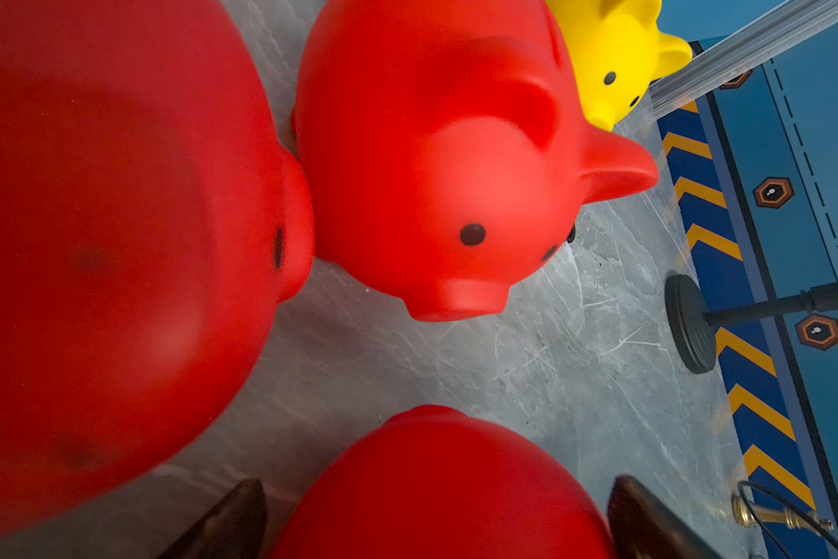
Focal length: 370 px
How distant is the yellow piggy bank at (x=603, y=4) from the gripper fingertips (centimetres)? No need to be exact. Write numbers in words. twenty-seven centimetres
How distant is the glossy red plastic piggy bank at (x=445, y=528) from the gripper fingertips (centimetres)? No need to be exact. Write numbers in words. two centimetres
